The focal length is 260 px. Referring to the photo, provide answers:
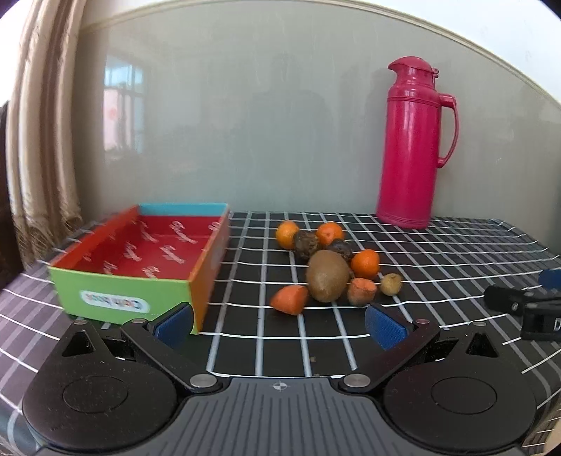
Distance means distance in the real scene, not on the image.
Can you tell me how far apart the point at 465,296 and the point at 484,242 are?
29.8 cm

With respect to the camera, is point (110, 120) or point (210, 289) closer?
point (210, 289)

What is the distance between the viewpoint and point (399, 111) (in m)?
0.46

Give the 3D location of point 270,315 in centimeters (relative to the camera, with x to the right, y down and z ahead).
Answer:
(-1.1, 7.4, 25.9)

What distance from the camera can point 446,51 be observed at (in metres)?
0.46

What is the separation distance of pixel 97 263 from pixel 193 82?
17.69 inches

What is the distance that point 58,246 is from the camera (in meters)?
0.36

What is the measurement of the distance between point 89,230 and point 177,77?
1.292ft

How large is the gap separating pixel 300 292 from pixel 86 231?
46.0 cm

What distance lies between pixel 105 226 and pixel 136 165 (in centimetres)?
32.2

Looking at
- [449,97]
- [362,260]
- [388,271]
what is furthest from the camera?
[449,97]

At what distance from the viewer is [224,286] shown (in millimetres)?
301

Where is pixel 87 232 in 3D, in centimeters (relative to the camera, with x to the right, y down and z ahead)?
(-39.1, -1.9, 42.6)

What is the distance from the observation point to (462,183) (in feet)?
2.00

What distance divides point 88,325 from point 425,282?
14.50 inches

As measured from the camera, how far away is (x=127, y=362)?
0.200 ft

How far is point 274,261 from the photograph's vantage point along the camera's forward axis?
1.205ft

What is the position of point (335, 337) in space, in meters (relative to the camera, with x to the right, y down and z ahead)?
(0.051, 0.089, 0.231)

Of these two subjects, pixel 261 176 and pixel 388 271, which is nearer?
pixel 388 271

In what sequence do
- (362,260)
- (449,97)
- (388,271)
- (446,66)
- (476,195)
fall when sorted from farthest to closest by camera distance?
(476,195)
(446,66)
(449,97)
(388,271)
(362,260)

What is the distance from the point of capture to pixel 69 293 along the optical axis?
0.20 metres

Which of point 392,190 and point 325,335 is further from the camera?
point 392,190

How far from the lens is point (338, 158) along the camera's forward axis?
0.58 meters
